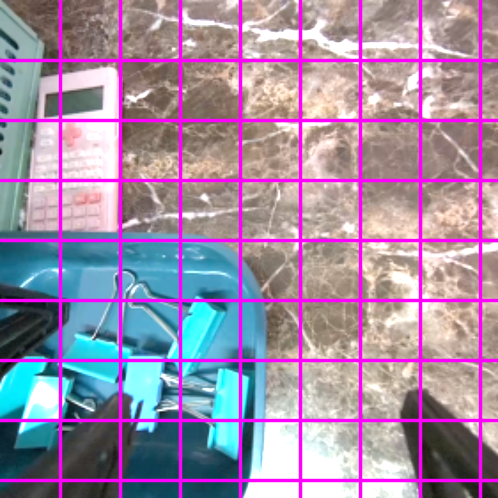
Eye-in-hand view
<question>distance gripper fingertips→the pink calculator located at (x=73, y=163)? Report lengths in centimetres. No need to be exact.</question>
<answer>26</answer>
